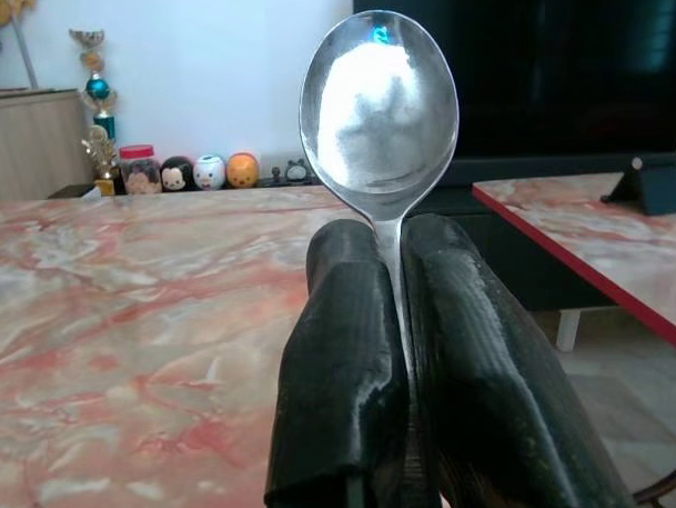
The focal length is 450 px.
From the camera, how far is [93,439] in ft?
0.92

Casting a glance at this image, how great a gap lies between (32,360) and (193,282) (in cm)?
16.5

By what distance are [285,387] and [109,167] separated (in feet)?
4.94

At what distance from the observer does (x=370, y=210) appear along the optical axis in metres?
0.11

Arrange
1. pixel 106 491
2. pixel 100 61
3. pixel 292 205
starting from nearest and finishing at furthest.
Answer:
pixel 106 491 → pixel 292 205 → pixel 100 61

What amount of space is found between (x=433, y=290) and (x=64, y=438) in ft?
1.01

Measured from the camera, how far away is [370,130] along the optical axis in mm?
114

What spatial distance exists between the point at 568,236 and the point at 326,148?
0.54 m

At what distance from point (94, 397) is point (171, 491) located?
4.48 inches

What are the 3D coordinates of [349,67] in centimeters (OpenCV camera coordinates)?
(0.3, -4.9, 11.6)

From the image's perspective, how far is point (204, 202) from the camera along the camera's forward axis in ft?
2.57

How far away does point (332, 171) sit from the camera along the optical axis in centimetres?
11.4

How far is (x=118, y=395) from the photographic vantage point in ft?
1.05

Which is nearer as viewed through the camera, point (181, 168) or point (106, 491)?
point (106, 491)

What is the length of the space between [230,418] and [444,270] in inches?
10.36

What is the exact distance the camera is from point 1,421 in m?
0.30

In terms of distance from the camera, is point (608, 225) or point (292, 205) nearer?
point (608, 225)

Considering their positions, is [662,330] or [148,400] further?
[662,330]

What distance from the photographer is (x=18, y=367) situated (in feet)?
1.16

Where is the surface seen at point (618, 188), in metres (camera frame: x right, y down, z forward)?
(0.414, -0.097, 0.661)

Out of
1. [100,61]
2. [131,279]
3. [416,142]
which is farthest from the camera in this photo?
[100,61]

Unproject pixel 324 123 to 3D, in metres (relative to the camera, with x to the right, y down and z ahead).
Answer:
(-0.004, -0.033, 0.114)

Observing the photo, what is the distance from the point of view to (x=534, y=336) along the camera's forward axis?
65 millimetres
